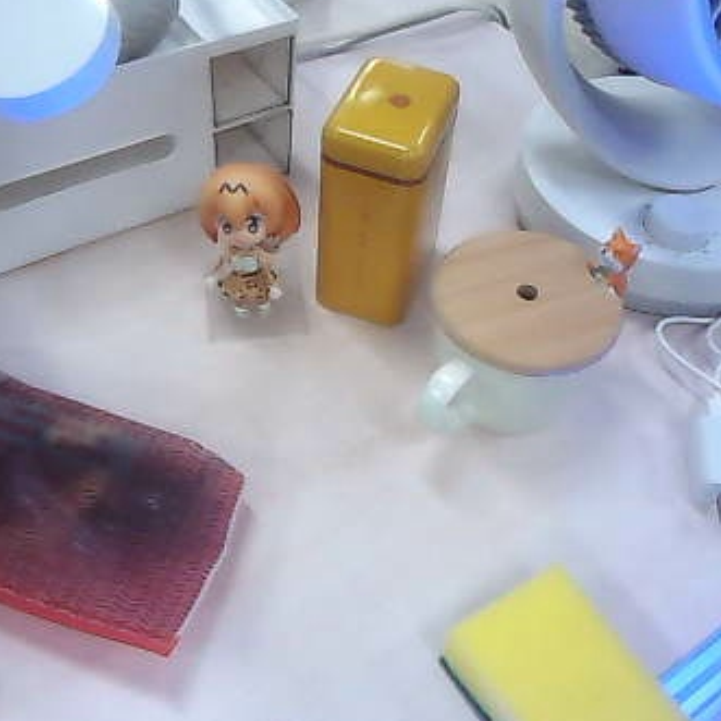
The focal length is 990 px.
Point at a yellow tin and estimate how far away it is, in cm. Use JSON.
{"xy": [386, 136], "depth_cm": 52.6}
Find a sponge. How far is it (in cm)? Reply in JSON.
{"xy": [576, 706], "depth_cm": 43.8}
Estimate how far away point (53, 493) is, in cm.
48.2
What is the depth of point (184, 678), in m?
0.46
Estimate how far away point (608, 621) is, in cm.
49.9
